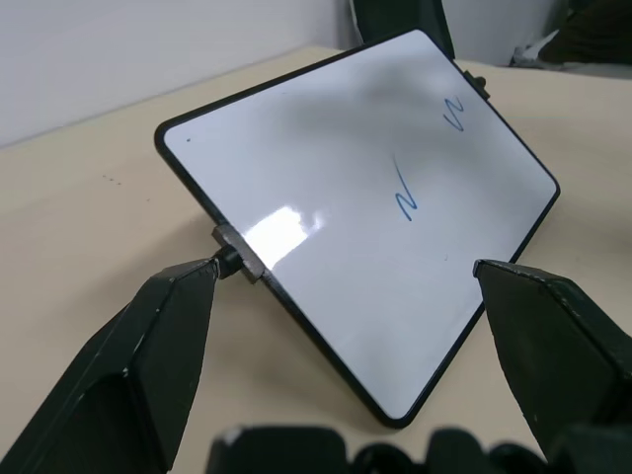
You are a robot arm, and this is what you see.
Measured point to point, the surface at column 357, row 306 and the surface at column 375, row 434 are 6 centimetres apart.
From the viewpoint of this photo, the surface at column 455, row 420 is 20 centimetres away.
Relative to the camera, the surface at column 398, row 119 sits at a depth of 29 centimetres.
In this image, the depth of the surface at column 526, row 327 is roughly 8 centimetres.
Seen from the camera, the surface at column 375, row 434 lies at a depth of 19 centimetres.
The estimated depth of the surface at column 317, row 182 from the camera is 23 centimetres.
The estimated depth of the surface at column 357, row 306 from the camera is 21 centimetres.
